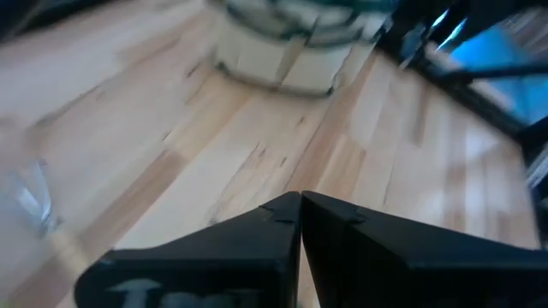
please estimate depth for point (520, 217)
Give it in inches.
Approx. 17.8 in

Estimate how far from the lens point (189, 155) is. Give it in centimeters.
Approx. 29.1 cm

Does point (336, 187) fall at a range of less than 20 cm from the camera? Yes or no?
No

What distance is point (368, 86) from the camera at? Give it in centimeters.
Approx. 49.0 cm

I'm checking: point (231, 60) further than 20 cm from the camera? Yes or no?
Yes

